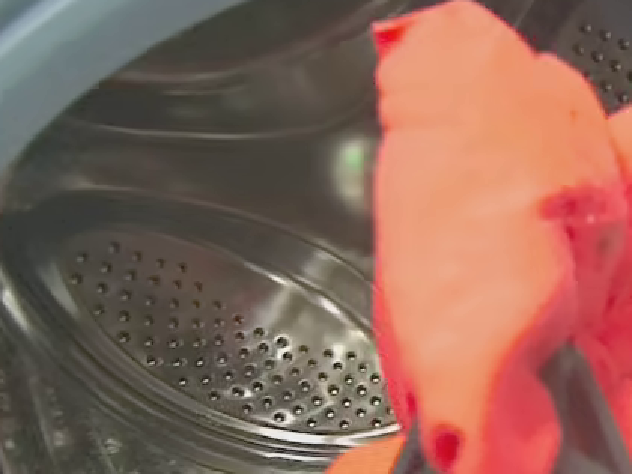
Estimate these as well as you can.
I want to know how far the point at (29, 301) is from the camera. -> 60.4 centimeters
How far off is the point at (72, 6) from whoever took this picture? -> 16.2 centimeters
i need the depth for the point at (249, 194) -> 57.4 centimeters
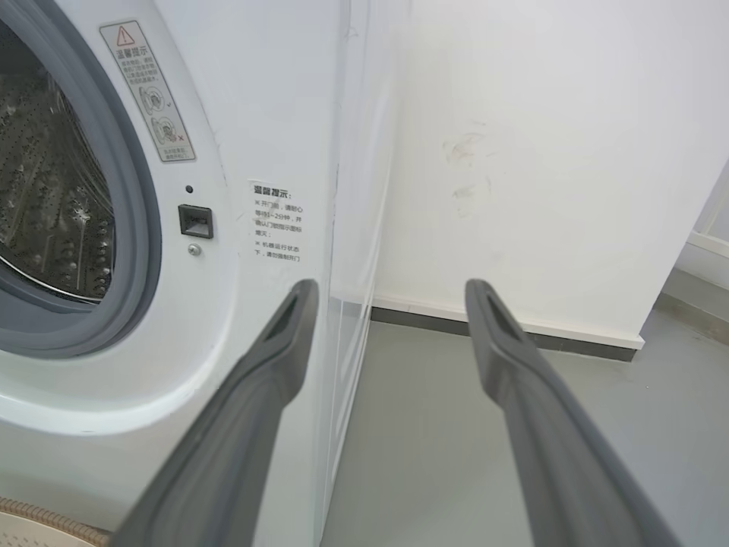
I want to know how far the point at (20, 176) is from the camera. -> 59.5 centimeters
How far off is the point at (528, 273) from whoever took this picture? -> 87.5 centimeters
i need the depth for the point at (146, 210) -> 27.5 centimeters
